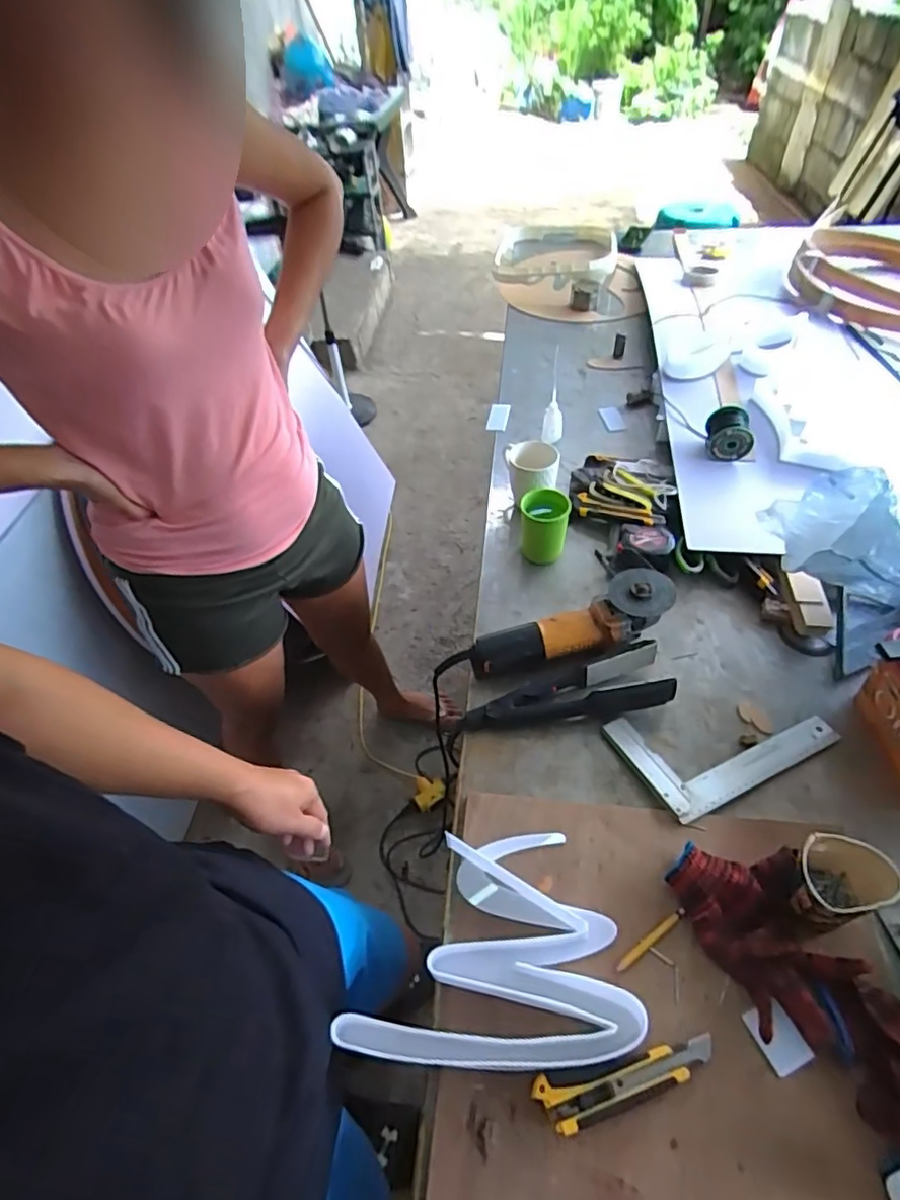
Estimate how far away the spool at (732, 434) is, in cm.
103.4
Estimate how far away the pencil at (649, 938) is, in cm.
60.2
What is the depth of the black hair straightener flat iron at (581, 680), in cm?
79.0
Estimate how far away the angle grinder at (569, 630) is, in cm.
82.3
